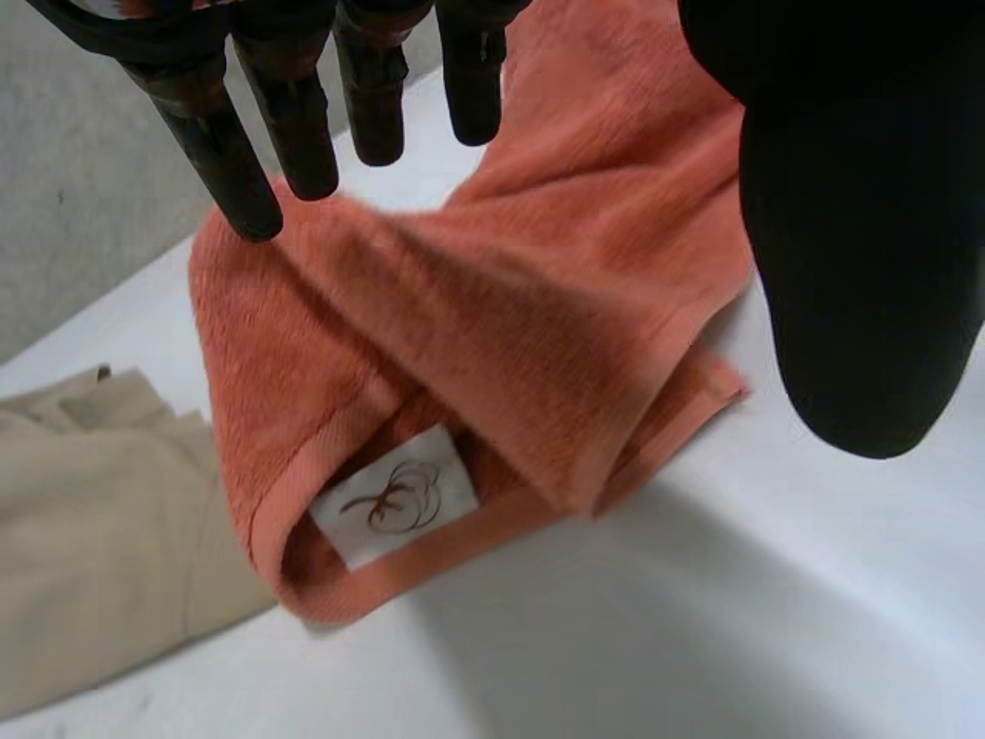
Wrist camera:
From this photo, how wide is the white label?
Options: 0.030m | 0.042m
-> 0.030m
How long is the white label from one end to the other?
Options: 0.011m | 0.053m | 0.025m
-> 0.053m
